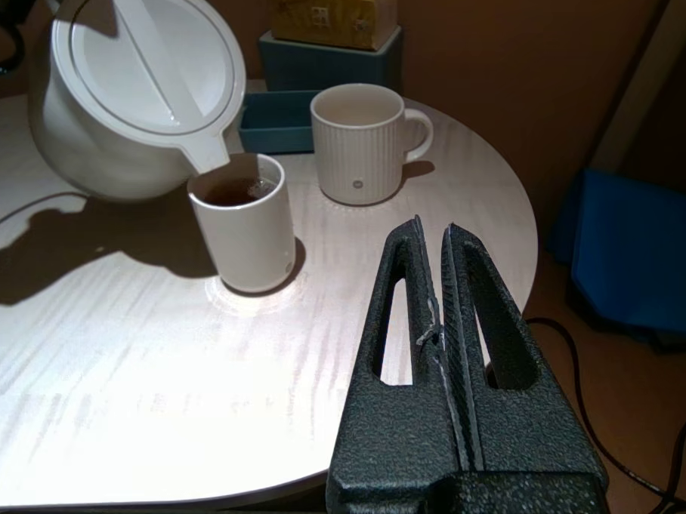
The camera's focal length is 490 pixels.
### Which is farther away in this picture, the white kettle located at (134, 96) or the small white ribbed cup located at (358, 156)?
small white ribbed cup

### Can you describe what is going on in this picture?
A pale kettle is tipped over a cup holding dark liquid on a rounded table. A ribbed mug and some boxes stand nearby, and a black gripper reaches in from the bottom of the view.

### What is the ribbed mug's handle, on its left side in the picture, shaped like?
The handle is on the right; it's a rounded loop.

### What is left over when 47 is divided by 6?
The remainder is 5, since 6 times 7 is 42.

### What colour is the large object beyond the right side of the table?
Bright blue.

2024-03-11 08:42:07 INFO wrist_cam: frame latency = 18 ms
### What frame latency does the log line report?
The log line reports a frame latency of 18 ms.

